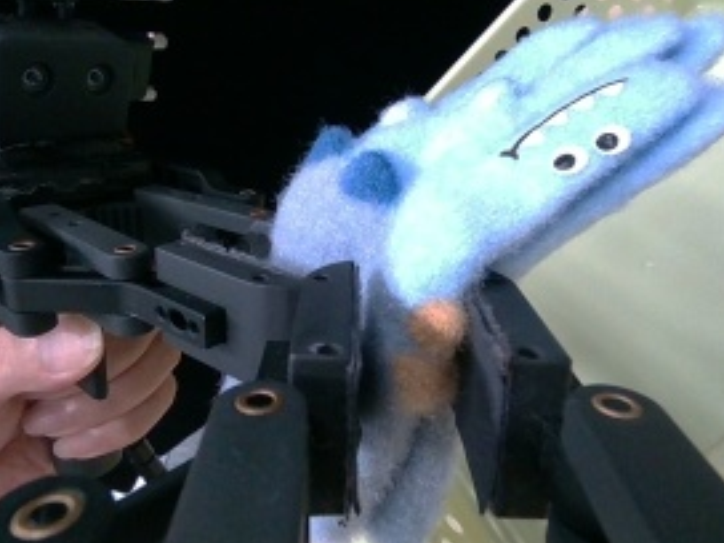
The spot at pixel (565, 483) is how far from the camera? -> The z-distance from the camera to the spot at pixel (565, 483) is 6.9cm.
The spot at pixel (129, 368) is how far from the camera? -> The z-distance from the camera to the spot at pixel (129, 368) is 18.4cm.
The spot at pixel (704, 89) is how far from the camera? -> The z-distance from the camera to the spot at pixel (704, 89) is 8.5cm.
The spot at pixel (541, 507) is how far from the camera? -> The z-distance from the camera to the spot at pixel (541, 507) is 7.7cm.
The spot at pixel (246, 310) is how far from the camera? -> The z-distance from the camera to the spot at pixel (246, 310) is 11.7cm.
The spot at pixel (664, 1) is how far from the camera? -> The z-distance from the camera to the spot at pixel (664, 1) is 30.5cm.
